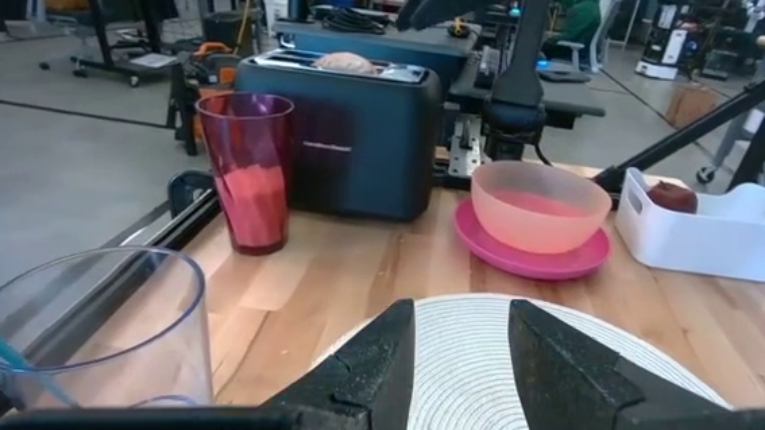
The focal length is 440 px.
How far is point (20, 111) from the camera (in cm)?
290.4
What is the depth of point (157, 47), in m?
3.889
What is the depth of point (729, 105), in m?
0.591
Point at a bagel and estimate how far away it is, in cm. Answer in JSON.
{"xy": [347, 61], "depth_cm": 49.8}
